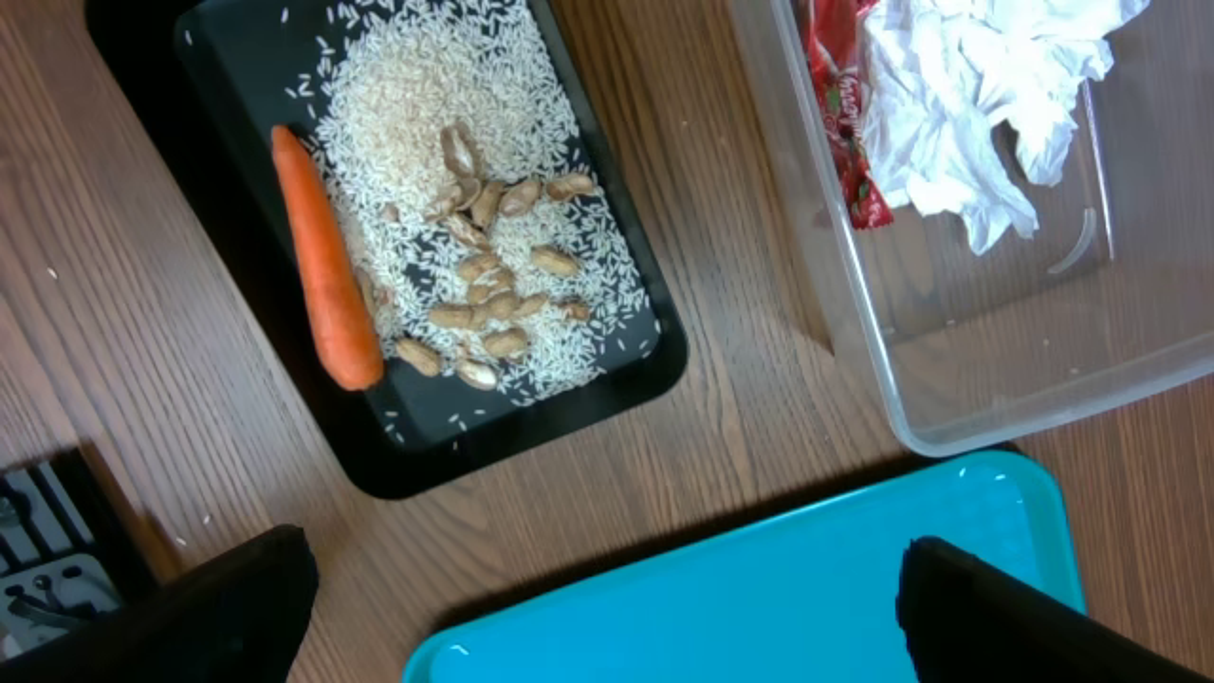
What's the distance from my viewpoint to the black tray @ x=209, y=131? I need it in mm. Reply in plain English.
Along the camera's viewing axis, the black tray @ x=209, y=131 is 300 mm out.
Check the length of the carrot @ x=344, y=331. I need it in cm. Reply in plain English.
The physical length of the carrot @ x=344, y=331 comes to roughly 13.4 cm.
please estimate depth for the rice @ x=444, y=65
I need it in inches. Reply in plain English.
In camera coordinates, the rice @ x=444, y=65 has a depth of 11.7 in.
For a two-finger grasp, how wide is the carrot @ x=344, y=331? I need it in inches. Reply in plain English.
The width across the carrot @ x=344, y=331 works out to 0.9 in.
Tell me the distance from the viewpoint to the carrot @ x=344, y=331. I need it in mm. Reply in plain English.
The camera sees the carrot @ x=344, y=331 at a depth of 309 mm.
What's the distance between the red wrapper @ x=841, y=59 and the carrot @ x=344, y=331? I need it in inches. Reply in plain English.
Between the red wrapper @ x=841, y=59 and the carrot @ x=344, y=331, the distance is 10.5 in.
